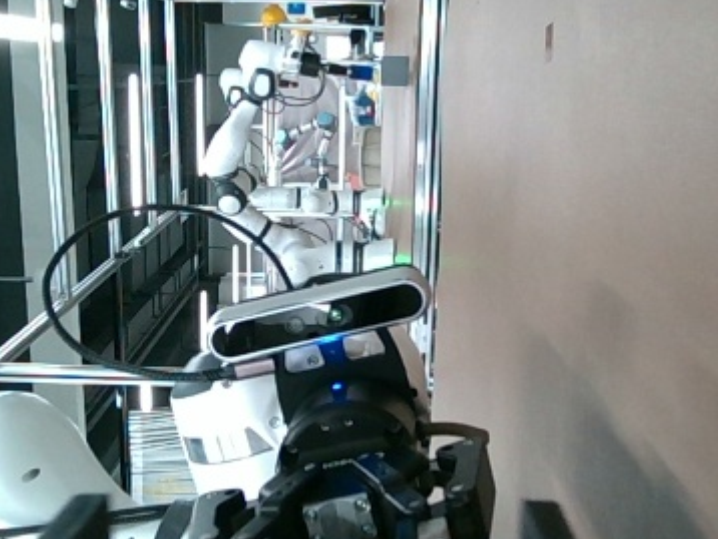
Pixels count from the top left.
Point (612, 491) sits 45.9 cm from the camera.
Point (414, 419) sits 40.2 cm from the camera.
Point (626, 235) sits 43.7 cm from the camera.
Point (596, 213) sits 49.0 cm from the camera.
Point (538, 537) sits 13.6 cm from the camera.
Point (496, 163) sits 82.8 cm from the camera.
